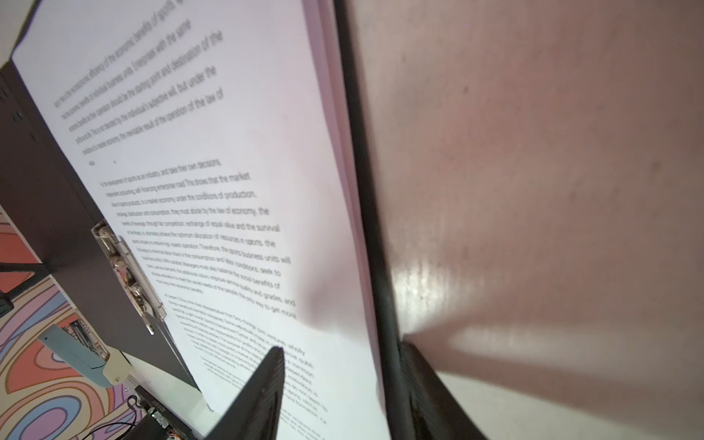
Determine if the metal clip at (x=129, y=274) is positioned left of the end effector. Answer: Yes
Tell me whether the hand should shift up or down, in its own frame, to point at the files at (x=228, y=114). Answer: up
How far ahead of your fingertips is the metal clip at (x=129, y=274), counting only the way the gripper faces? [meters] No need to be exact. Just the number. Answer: 0.10
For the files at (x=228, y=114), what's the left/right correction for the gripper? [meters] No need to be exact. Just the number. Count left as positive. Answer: 0.03
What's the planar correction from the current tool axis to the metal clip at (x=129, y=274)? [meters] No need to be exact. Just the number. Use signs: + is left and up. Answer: (0.16, -0.04)
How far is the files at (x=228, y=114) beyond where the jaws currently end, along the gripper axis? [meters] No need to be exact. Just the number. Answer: 0.02
